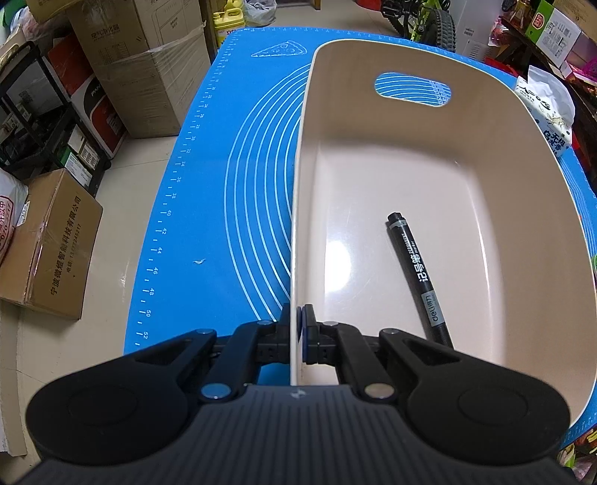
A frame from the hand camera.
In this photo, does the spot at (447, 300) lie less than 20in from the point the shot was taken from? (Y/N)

Y

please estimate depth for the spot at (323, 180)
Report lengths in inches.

10in

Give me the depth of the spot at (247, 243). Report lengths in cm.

24cm

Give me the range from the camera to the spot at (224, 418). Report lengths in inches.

2in

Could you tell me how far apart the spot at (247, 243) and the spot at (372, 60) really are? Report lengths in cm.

20cm

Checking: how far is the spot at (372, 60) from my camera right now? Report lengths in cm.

20cm

